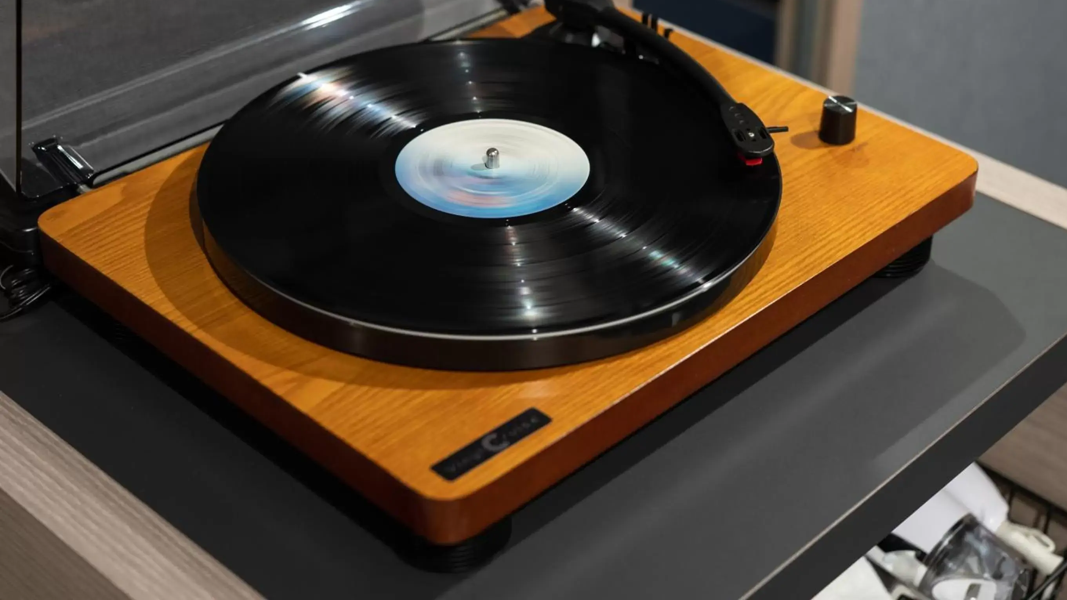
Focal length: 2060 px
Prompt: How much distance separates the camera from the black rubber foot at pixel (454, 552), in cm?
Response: Roughly 95.5 cm.

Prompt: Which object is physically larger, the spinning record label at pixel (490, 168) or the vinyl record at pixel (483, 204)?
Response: The vinyl record.

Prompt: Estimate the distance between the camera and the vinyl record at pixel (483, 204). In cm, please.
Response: Roughly 105.6 cm.

